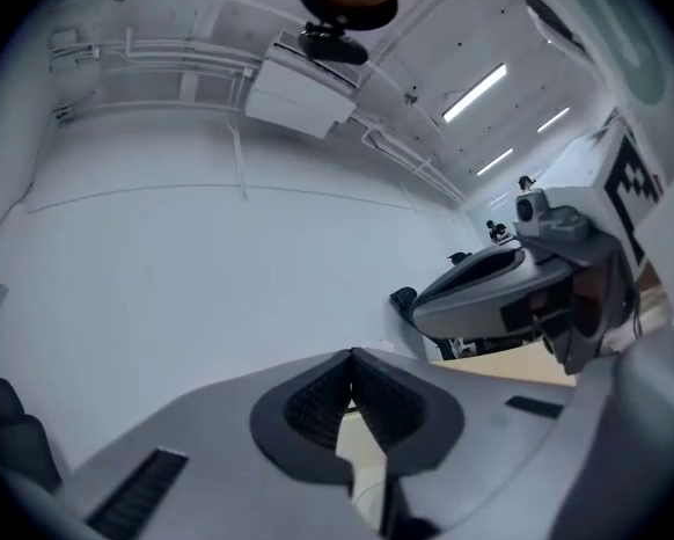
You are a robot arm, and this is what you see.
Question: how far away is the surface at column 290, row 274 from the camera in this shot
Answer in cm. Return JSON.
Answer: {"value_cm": 104.8}

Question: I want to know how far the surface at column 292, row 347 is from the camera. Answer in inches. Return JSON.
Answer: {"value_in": 34.4}

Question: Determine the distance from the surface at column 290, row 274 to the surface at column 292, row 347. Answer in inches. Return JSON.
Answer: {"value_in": 16.7}

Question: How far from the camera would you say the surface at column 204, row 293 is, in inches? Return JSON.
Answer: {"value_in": 29.4}

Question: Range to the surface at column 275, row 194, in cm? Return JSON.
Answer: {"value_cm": 123.2}

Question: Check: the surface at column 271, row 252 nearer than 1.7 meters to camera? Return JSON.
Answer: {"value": true}

